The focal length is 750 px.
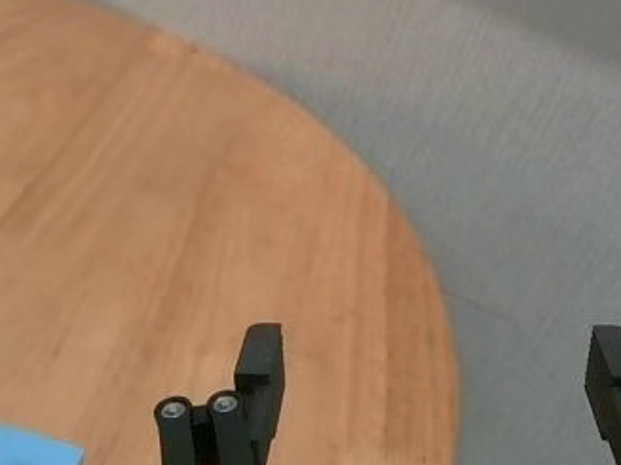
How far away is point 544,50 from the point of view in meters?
0.501

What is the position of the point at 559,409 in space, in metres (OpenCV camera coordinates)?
(0.214, 0.152, 0.645)

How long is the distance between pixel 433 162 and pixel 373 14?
123mm

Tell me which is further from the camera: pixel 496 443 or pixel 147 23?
pixel 496 443

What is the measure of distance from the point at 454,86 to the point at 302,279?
0.218m

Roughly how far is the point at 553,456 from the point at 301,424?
1.399ft

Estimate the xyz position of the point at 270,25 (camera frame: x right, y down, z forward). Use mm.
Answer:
(-30, -158, 566)

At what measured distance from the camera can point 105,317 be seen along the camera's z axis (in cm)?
34.5

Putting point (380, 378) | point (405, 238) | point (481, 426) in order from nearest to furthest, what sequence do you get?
point (380, 378) < point (405, 238) < point (481, 426)

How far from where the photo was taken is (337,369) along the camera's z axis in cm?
35.8

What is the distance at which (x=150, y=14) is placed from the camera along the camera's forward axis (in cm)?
59.8

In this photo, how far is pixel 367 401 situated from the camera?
34.7cm

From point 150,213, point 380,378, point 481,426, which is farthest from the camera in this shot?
point 481,426

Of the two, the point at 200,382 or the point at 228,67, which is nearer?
the point at 200,382

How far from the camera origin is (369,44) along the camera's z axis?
545 mm

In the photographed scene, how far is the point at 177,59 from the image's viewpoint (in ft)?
1.855

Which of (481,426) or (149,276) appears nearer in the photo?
(149,276)

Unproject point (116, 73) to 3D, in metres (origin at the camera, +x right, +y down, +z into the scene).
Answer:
(-0.133, -0.111, 0.523)

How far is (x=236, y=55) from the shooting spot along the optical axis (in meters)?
0.589

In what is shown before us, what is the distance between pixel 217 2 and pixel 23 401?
364 millimetres

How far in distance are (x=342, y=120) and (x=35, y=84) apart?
8.78 inches

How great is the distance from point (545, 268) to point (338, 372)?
28.7 centimetres

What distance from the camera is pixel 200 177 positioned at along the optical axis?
0.450 m
